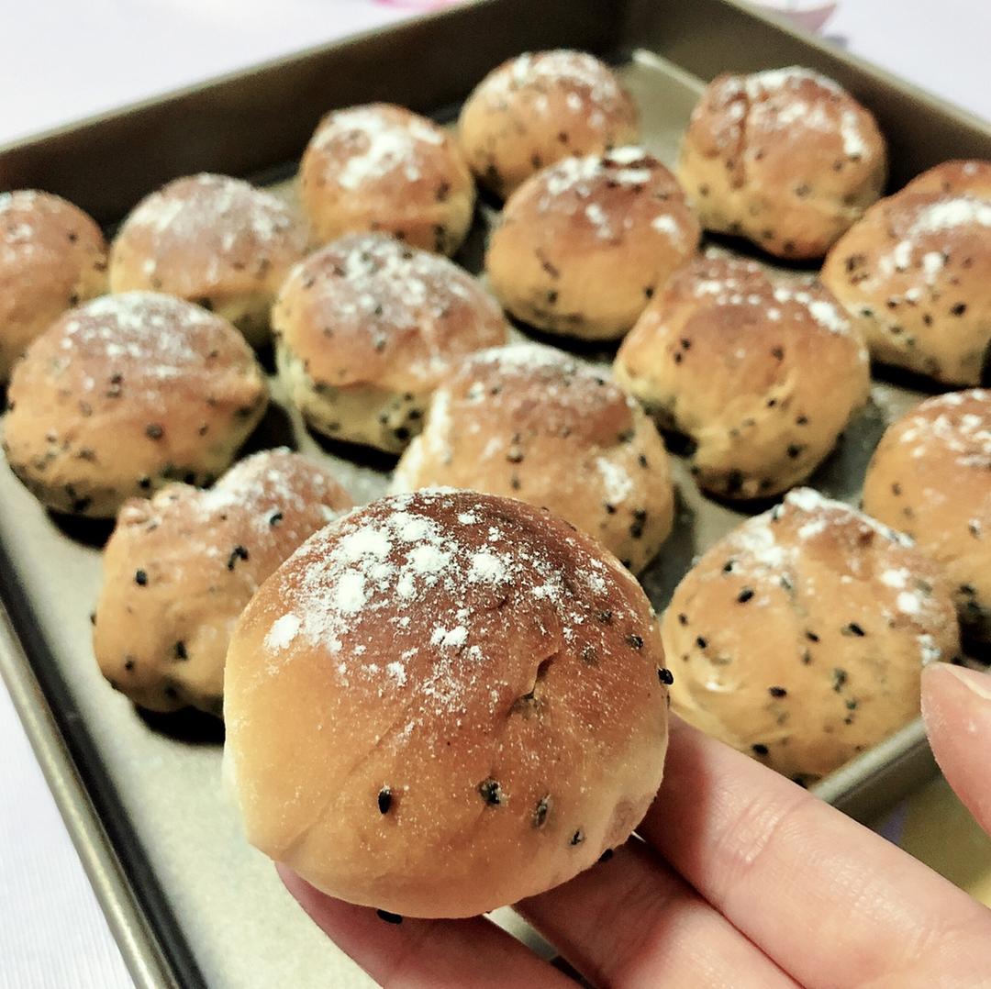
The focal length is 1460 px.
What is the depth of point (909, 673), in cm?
23.9
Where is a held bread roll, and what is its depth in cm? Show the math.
Position in the image: (446, 704)
Edges: (228, 763), (660, 648)
Apparent size = √((660 - 228)² + (763 - 648)²) = 447 px
Real size ≈ 5.6 cm
Depth = focal length × real size / apparent size = 1460 × 5.6 / 447 = 18.3 cm
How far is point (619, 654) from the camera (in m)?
0.19
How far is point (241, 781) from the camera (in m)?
0.18
